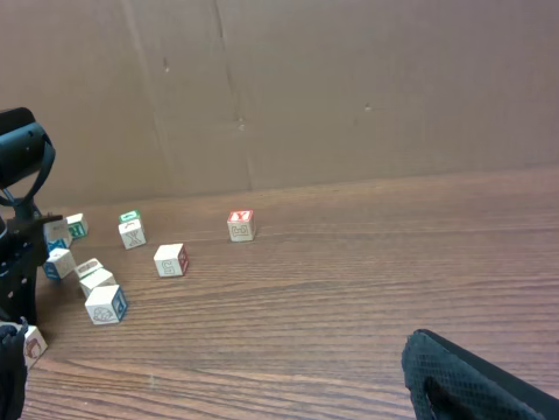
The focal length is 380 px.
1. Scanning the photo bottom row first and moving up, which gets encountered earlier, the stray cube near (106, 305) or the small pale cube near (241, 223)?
The stray cube
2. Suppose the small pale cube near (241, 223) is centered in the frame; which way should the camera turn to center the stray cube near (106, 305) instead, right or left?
Left
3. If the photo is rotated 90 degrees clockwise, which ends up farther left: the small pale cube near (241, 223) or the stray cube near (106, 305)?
The stray cube
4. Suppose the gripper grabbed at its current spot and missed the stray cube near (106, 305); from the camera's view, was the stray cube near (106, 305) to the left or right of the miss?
Left
